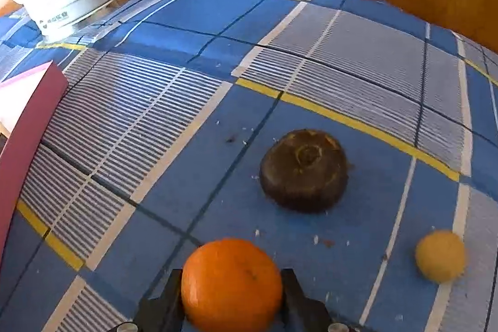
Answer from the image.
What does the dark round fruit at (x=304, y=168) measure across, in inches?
roughly 1.6 in
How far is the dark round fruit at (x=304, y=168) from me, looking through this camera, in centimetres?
roughly 12.6 cm
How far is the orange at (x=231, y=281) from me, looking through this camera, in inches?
roughly 3.7 in
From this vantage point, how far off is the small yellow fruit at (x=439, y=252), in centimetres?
roughly 10.3 cm
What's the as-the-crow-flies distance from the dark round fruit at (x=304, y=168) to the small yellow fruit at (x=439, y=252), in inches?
roughly 3.1 in
